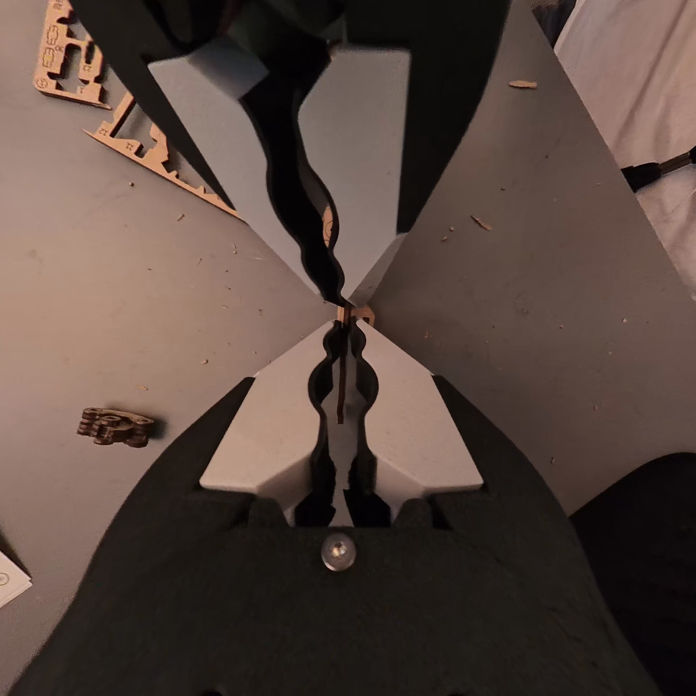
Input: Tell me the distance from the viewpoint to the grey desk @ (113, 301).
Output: roughly 150 millimetres
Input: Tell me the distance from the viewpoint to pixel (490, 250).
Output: roughly 169 millimetres
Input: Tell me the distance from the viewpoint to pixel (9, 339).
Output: roughly 145 millimetres
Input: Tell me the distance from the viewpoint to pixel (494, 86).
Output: roughly 169 millimetres
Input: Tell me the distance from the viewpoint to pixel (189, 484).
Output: roughly 65 millimetres
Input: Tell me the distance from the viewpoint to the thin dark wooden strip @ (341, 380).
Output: roughly 155 millimetres
